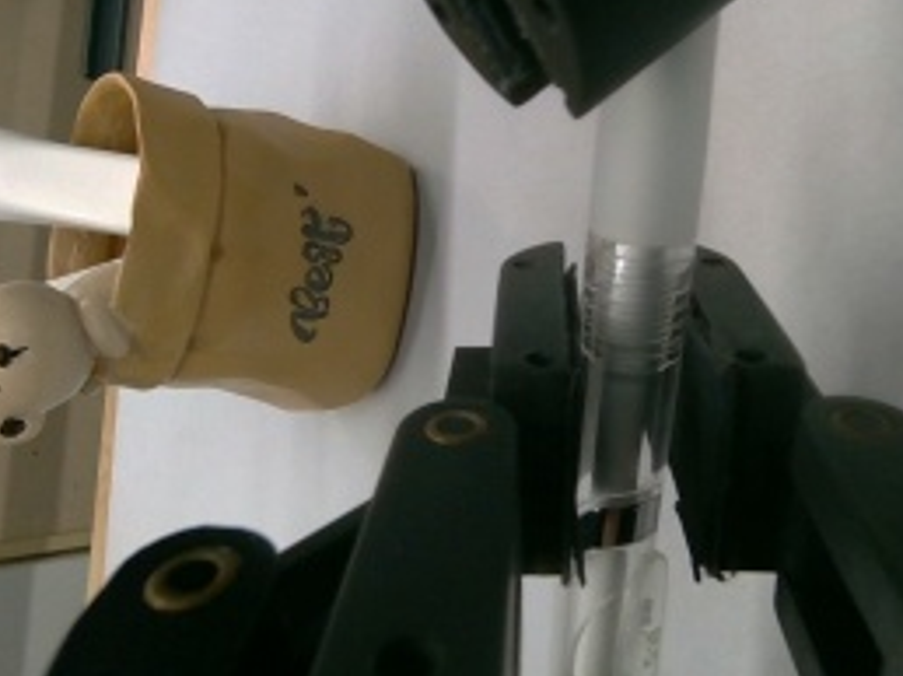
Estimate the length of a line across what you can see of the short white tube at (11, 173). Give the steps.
Actual size: about 2.2 cm
Edges: (4, 219), (19, 133)
Size in the image = sqrt((19 - 4)^2 + (219 - 133)^2) = 87 px
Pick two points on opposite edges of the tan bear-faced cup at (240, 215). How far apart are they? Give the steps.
Actual size: about 7.0 cm
Edges: (204, 382), (263, 112)
Size in the image = sqrt((263 - 204)^2 + (382 - 112)^2) = 276 px
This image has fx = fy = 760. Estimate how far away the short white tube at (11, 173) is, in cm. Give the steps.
Depth = focal length * actual size / size in the image = 760 * 2.2 / 87 = 19.2 cm
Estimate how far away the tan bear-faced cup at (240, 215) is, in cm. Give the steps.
Depth = focal length * actual size / size in the image = 760 * 7.0 / 276 = 19.3 cm
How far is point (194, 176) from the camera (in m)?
0.17
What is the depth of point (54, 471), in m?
1.29
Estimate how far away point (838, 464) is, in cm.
6.3
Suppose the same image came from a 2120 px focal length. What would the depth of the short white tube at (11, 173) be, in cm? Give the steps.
Depth = focal length * actual size / size in the image = 2120 * 2.2 / 87 = 53.6 cm
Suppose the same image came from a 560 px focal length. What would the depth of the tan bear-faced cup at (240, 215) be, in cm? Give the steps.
Depth = focal length * actual size / size in the image = 560 * 7.0 / 276 = 14.2 cm
